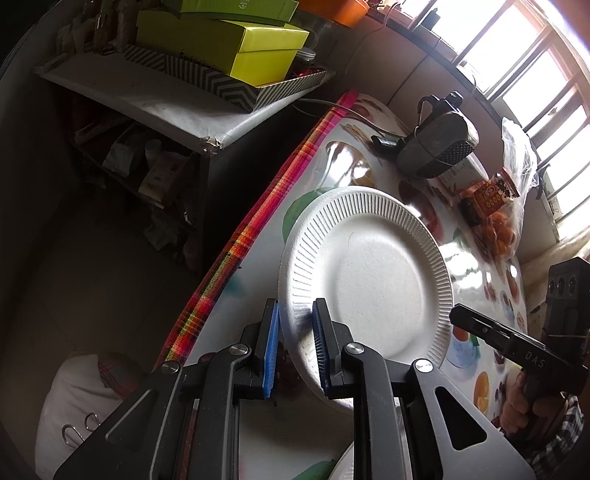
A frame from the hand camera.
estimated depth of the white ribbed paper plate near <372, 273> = 16.0 cm
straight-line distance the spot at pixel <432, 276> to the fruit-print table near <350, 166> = 15.2 cm
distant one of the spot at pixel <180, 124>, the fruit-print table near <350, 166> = the fruit-print table near <350, 166>
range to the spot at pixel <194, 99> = 21.6 cm
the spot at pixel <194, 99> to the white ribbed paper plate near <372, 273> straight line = 27.6 cm
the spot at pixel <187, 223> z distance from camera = 43.3 cm
